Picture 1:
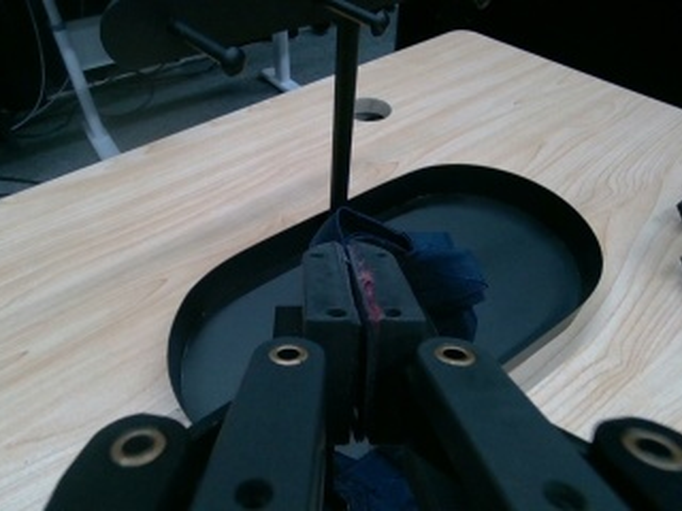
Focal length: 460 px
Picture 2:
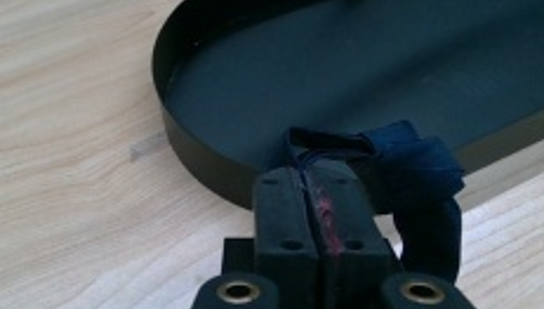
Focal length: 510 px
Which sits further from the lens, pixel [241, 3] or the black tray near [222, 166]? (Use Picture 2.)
Pixel [241, 3]
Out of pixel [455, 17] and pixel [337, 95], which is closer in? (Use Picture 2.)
Pixel [337, 95]
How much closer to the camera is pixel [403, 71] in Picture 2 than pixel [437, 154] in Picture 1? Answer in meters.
0.165m
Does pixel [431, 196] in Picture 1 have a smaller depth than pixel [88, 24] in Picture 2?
Nope
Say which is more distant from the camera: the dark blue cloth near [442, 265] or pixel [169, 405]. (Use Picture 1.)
Pixel [169, 405]
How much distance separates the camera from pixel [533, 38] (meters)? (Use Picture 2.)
0.291m
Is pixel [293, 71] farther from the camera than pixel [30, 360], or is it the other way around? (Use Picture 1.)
Pixel [293, 71]
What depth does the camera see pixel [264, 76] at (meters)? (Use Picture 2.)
0.271m
